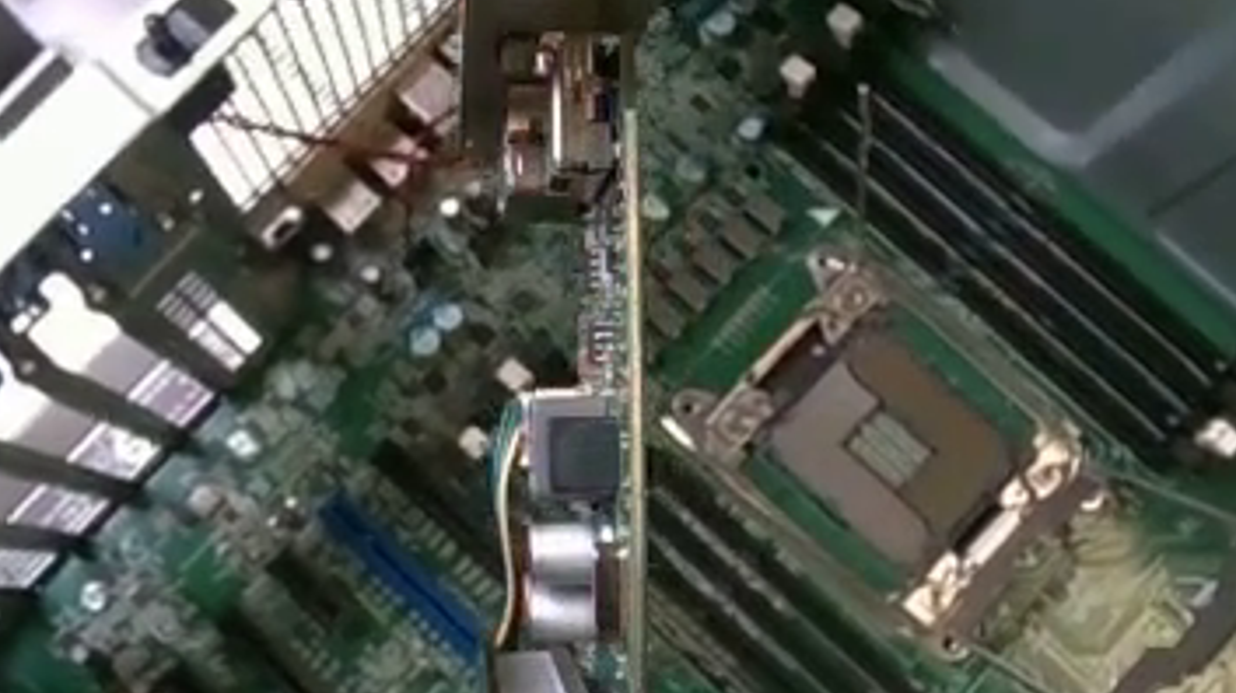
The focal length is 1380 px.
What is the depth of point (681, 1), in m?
0.402
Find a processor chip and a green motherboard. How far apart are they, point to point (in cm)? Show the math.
Processor chip: pixel (884, 442), depth ≈ 37.6 cm
Green motherboard: pixel (1024, 561), depth ≈ 36.8 cm
Difference across the image ≈ 4.7 cm
Depth difference = 37.6 - 36.8 = 0.8 cm
Total distance = sqrt(difference across the image^2 + depth difference^2) = sqrt(4.7^2 + 0.8^2) = 4.8 cm
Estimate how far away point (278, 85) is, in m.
0.317
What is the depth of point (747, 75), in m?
0.396
